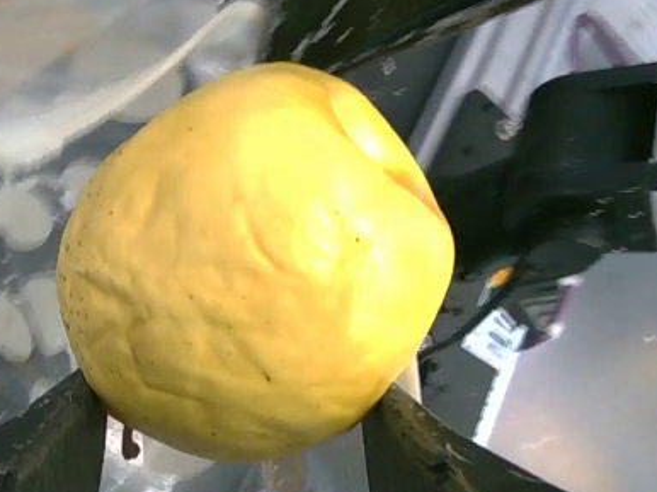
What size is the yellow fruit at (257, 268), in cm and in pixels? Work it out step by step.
Physical size ≈ 7.0 cm
Endpoints: (98, 394), (407, 151)
Size in pixels = √((407 - 98)² + (394 - 151)²) = 393 px
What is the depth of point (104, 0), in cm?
35.1
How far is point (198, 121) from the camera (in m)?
0.107
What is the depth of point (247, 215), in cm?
10.1
